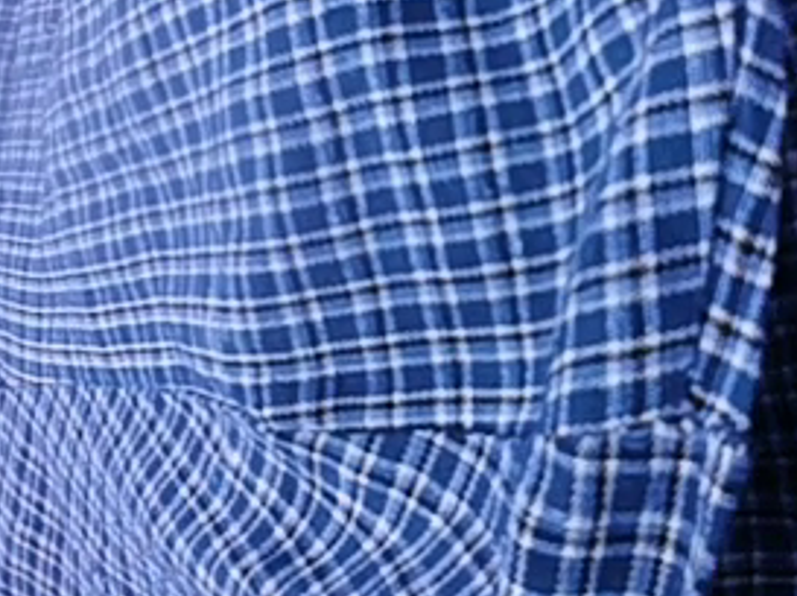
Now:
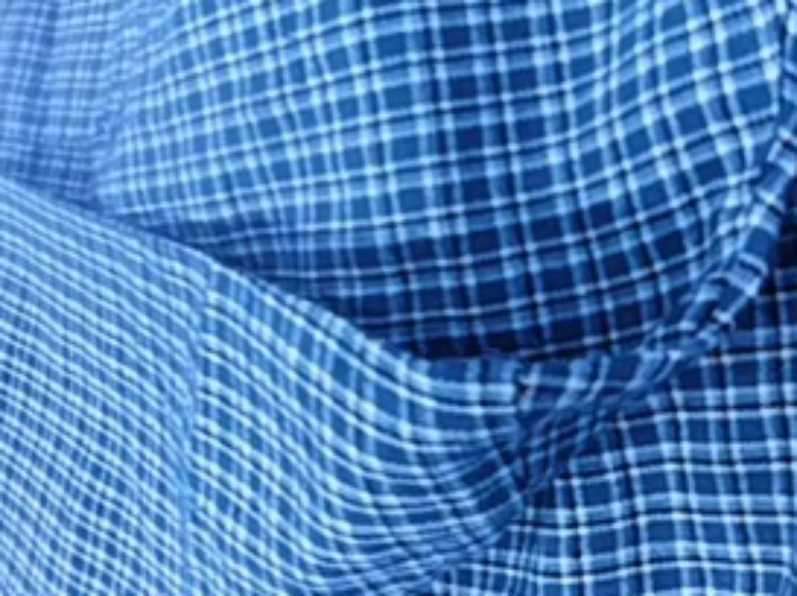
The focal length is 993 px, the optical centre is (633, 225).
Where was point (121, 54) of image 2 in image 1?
out of view
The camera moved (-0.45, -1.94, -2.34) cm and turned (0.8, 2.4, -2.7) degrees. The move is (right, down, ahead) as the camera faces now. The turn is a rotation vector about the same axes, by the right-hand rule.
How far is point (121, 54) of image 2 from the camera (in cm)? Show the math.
In image 1: out of view, so can't triangulate
Estimated depth ~ 20.2 cm
